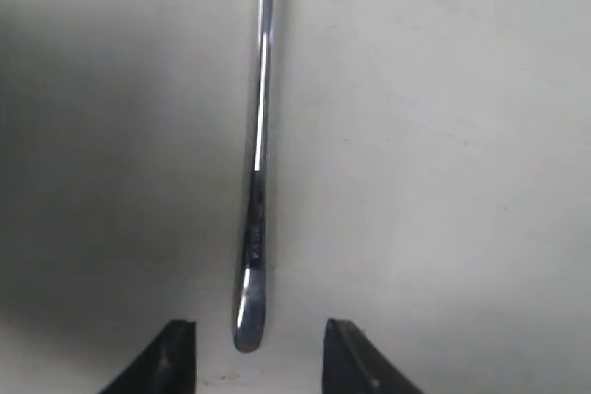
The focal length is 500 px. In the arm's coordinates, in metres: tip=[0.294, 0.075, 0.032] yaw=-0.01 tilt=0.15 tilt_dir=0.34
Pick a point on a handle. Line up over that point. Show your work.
Handle: pixel (255, 204)
Spot straight below the gripper: (241, 278)
Offset right in the image ≈ 0.004 m
Offset up in the image ≈ 0.025 m
Image right, in the arm's axes = (cos(yaw), sin(yaw)) = (cos(-0.01), sin(-0.01)) = (1.000, -0.010)
Image up, in the arm's axes = (-sin(yaw), cos(yaw)) = (0.010, 1.000)
Move = offset right · image right + offset up · image up = 0.004 · (1.000, -0.010) + 0.025 · (0.010, 1.000) = (0.004, 0.025) m
New position = tip + move = (0.294, 0.075) + (0.004, 0.025) = (0.298, 0.100) m
Distance to move = √(0.004² + 0.025²) = 0.025 m
Lined up already (within 0.02 m)? 0.025 ≥ 0.02, so no
